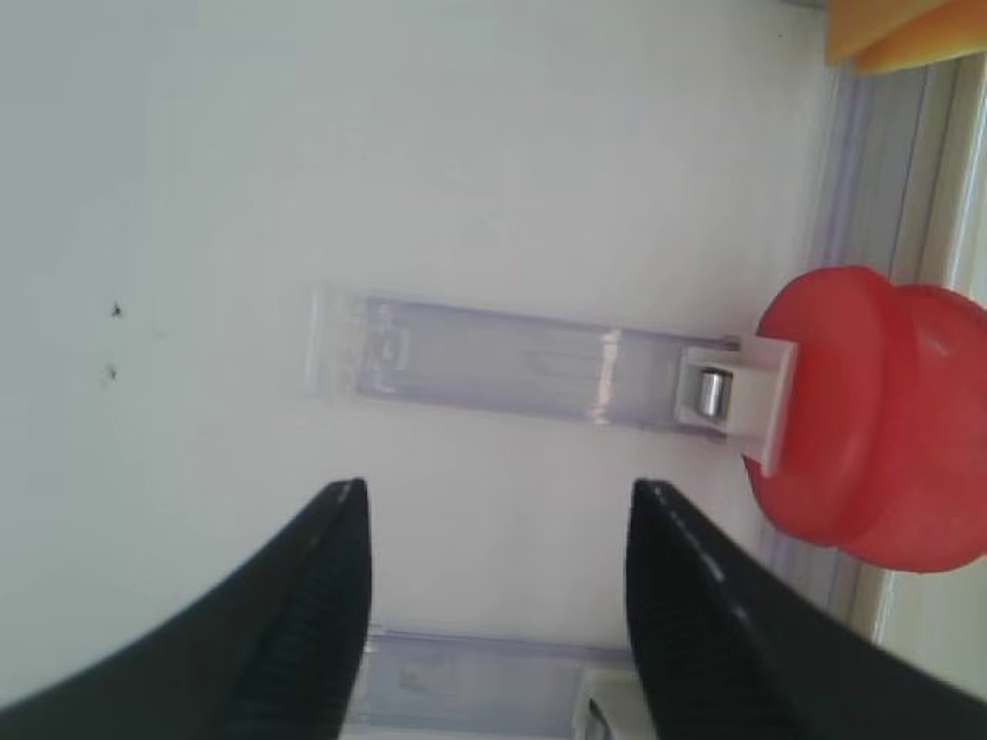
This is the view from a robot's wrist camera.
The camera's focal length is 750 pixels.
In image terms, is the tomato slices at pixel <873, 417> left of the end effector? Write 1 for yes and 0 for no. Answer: 0
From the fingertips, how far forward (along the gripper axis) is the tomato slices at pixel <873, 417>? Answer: Around 6.1 cm
